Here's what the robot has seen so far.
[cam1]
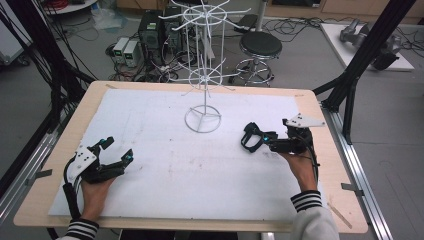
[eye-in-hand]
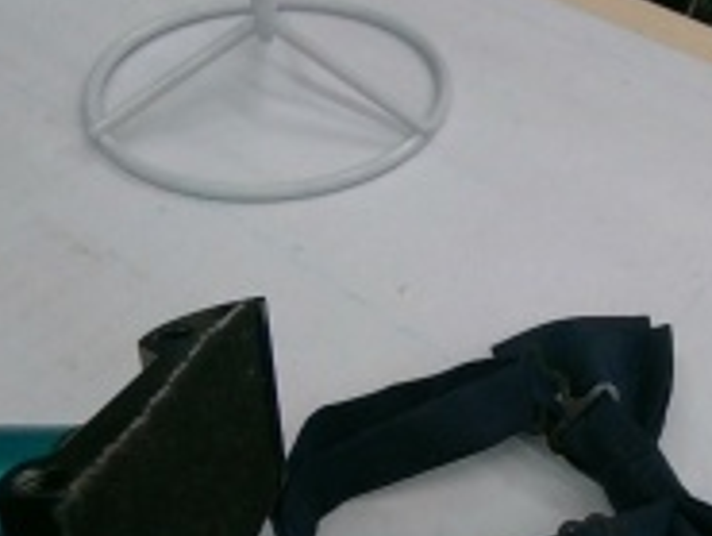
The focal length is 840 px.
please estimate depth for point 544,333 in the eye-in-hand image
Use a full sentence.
The camera is separated from point 544,333 in the eye-in-hand image by 23.2 cm.

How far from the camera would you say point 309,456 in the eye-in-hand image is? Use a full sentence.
Relative to the camera, point 309,456 in the eye-in-hand image sits at a depth of 20.7 cm.

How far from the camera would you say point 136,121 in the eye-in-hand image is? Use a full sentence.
The picture puts point 136,121 in the eye-in-hand image at a depth of 33.4 cm.

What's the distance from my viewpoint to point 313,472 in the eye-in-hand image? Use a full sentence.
Seen from the camera, point 313,472 in the eye-in-hand image lies at a depth of 20.5 cm.

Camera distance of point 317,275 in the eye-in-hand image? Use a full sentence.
The estimated depth of point 317,275 in the eye-in-hand image from the camera is 26.9 cm.

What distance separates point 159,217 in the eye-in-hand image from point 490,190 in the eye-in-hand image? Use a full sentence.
Taking depth into account, point 159,217 in the eye-in-hand image and point 490,190 in the eye-in-hand image are 11.0 cm apart.

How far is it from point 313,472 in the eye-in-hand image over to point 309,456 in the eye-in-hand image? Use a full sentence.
The segment joining point 313,472 in the eye-in-hand image and point 309,456 in the eye-in-hand image has a length of 0.4 cm.

